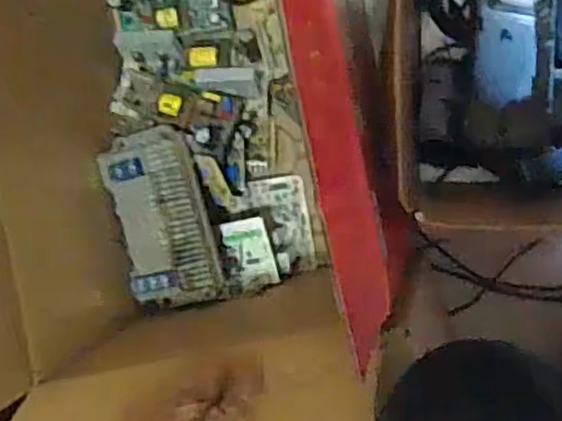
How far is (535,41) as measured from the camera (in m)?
0.608

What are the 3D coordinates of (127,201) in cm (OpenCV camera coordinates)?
(-13.5, -1.1, 66.9)

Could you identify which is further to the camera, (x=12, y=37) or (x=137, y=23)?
(x=137, y=23)

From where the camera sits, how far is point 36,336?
58.8 centimetres

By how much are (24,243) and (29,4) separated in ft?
0.704

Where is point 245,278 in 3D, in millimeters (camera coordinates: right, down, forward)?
(-30, 68, 710)

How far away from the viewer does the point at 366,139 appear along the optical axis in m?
0.611

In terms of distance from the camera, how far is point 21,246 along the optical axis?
0.602m

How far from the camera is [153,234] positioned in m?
0.668

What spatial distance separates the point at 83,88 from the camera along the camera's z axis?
71.3 centimetres

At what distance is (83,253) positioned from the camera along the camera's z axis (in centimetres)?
67.5

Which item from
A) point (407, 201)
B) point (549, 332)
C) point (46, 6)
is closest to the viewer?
point (407, 201)

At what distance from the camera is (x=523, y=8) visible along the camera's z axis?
610mm

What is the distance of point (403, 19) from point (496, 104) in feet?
0.473

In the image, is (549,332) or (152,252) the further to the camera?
(549,332)

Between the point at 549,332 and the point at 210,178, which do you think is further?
the point at 549,332

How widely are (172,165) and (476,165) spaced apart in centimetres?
30.6

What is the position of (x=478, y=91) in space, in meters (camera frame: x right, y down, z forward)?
(0.202, -0.121, 0.637)

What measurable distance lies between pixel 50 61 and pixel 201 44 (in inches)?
5.62

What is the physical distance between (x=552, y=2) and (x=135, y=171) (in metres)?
0.434

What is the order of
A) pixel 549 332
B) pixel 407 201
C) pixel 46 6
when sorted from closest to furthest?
pixel 407 201 < pixel 46 6 < pixel 549 332

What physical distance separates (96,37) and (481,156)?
1.362ft

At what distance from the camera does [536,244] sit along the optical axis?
752 mm
